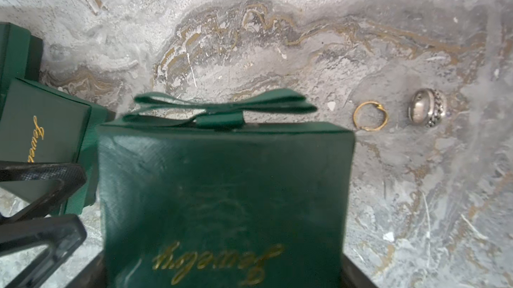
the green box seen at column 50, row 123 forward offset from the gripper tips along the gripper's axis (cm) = 10.2
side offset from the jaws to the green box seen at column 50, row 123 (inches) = 5.3 to the left
